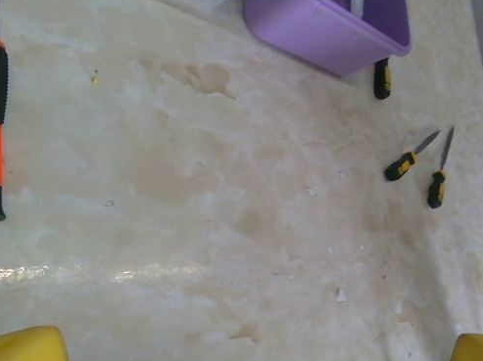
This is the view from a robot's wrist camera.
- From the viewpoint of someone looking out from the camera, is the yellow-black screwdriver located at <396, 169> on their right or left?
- right
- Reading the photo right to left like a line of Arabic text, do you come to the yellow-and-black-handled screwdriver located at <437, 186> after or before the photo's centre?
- before
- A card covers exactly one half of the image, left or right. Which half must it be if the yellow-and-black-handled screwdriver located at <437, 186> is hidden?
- right
